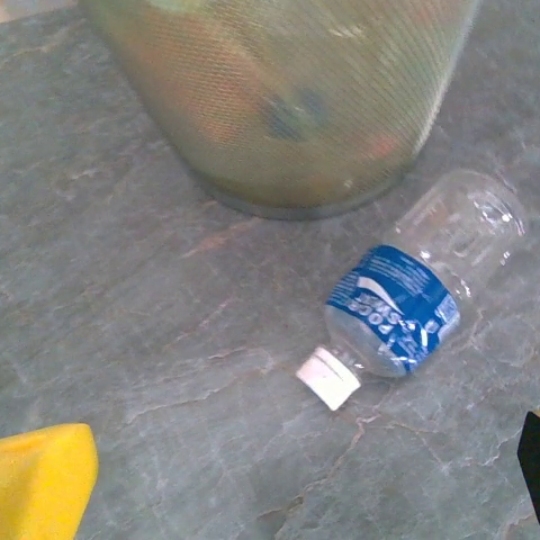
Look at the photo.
Which way must the bottle at (419, 290) move to reach the bin at (284, 124), left or right? -> left
The bin at (284, 124) is the goal: which vertical direction on screen gets the bottle at (419, 290) there? -> up
Does the gripper undershoot the bin at (284, 124) with its fingertips when it advances 11 centimetres in its pointing direction? Answer yes or no. -> yes
